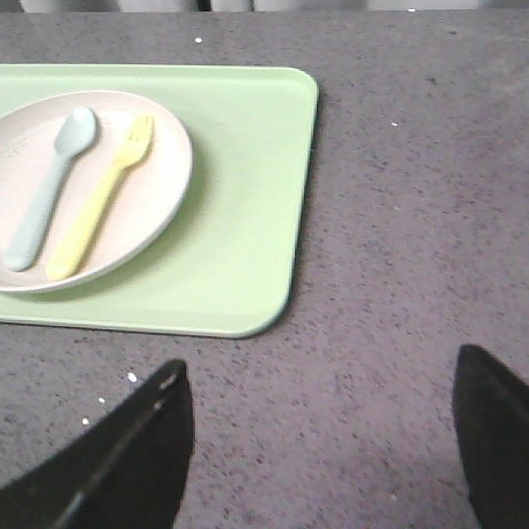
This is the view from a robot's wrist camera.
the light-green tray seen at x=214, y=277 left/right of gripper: left
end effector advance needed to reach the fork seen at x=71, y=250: 28.0 cm
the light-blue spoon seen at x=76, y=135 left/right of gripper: left
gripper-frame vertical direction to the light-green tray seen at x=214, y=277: down
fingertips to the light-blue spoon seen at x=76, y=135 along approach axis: 37.9 cm
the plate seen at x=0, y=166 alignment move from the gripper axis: 26.5 cm left, then 3.7 cm down
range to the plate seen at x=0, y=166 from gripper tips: 44.9 cm
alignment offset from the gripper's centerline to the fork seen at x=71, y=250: 18.1 cm left, then 7.9 cm down
